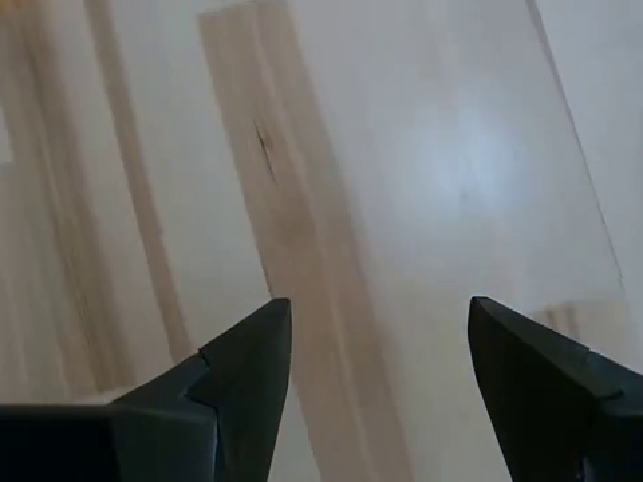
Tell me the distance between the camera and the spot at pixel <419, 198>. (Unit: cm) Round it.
17 centimeters.
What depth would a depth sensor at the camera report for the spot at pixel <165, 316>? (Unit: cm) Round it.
17 centimeters.
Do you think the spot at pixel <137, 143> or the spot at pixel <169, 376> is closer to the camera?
The spot at pixel <169, 376>.
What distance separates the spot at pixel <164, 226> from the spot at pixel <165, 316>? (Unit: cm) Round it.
4 centimeters.
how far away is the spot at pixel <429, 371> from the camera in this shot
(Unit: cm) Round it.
16 centimeters.
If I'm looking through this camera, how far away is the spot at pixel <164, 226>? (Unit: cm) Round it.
17 centimeters.
